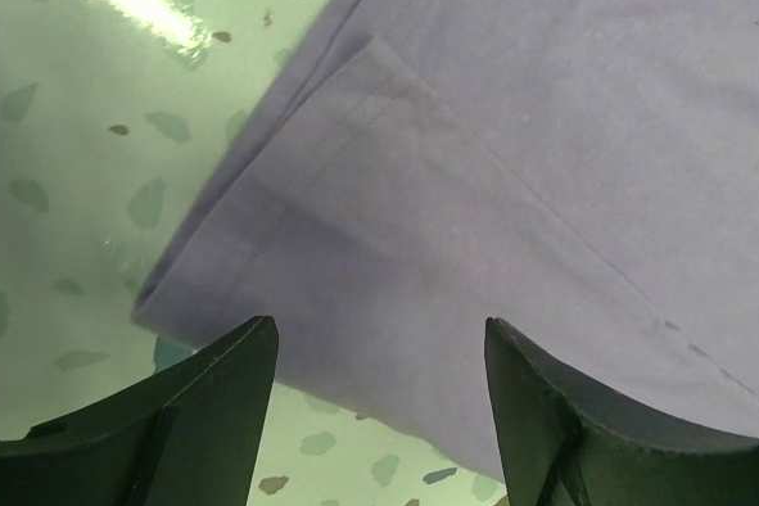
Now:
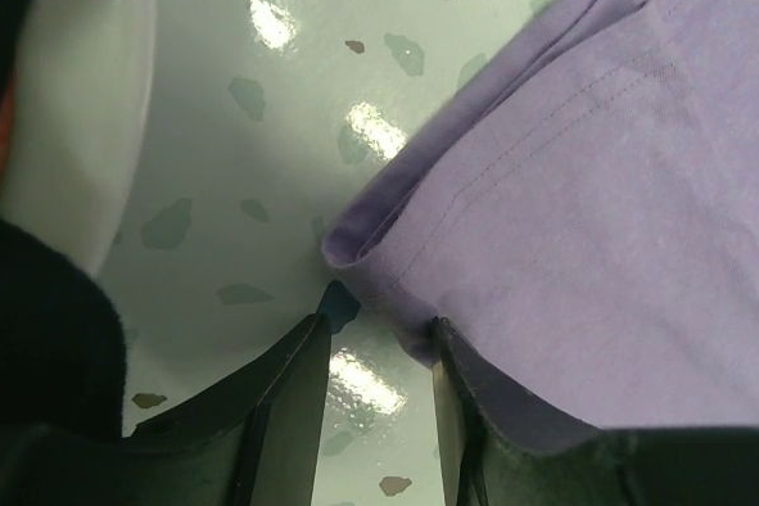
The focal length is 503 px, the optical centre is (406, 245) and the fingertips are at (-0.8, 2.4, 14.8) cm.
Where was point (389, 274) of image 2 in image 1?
[203, 313]
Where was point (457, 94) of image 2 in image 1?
[229, 149]
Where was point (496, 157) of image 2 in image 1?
[270, 197]
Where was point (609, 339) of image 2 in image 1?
[433, 324]
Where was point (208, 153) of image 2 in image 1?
[7, 248]
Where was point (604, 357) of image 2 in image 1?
[433, 340]
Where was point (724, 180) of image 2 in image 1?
[497, 168]
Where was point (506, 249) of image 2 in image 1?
[312, 270]
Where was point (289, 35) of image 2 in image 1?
[53, 133]
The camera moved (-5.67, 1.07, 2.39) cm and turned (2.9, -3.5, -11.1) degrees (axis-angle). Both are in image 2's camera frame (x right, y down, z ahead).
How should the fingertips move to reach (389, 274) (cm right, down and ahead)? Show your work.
Same point in image 1: (203, 313)
Lens distortion: small
With the camera's turn undone = (203, 313) rotated by (-2.9, 3.5, 11.1) degrees = (225, 300)
Shift in x = 225 - 389 = -164 px
Pixels from centre = 225 - 406 = -181 px
Depth = (focal length * move right - pixels from centre * move ahead) / shift = (503 * (-5.67) - (-181) * 2.39) / (-164) = (-2852.01 - (-432.59)) / (-164) = -2419.42 / (-164) = 14.8 cm
Right of the camera = (x - centre x) * depth / focal length = (389 - 406) * 14.8 / 503 = -0.5 cm
Down from the camera = (y - centre y) * depth / focal length = (274 - 245) * 14.8 / 503 = 0.9 cm
From the fingertips = (right, down, depth) - fingertips = (-0.5, 0.9, 14.8) - (-0.8, 2.4, 14.8) = (0.3, -1.5, 0.0) cm
Is that point where the fingertips would close? maybe
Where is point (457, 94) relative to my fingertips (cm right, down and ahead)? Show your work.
Same point in image 1: (229, 149)
Lens distortion: small
With the camera's turn undone = (229, 149) rotated by (-2.9, 3.5, 11.1) degrees = (283, 148)
Shift in x = 283 - 457 = -174 px
Pixels from centre = 283 - 406 = -123 px
Depth = (focal length * move right - pixels from centre * move ahead) / shift = (503 * (-5.67) - (-123) * 2.39) / (-174) = (-2852.01 - (-293.97)) / (-174) = -2558.04 / (-174) = 14.7 cm
Right of the camera = (x - centre x) * depth / focal length = (457 - 406) * 14.7 / 503 = 1.5 cm
Down from the camera = (y - centre y) * depth / focal length = (94 - 245) * 14.7 / 503 = -4.4 cm
From the fingertips = (right, down, depth) - fingertips = (1.5, -4.4, 14.7) - (-0.8, 2.4, 14.8) = (2.3, -6.8, -0.1) cm
Is that point where the fingertips would close? no
